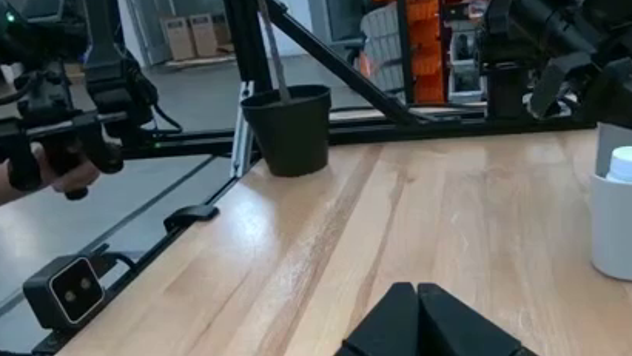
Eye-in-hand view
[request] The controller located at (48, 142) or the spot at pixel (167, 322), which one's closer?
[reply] The spot at pixel (167, 322).
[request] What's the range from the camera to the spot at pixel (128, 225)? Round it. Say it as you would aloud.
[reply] Three hundred centimetres.
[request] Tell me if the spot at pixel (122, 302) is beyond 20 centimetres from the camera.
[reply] Yep.
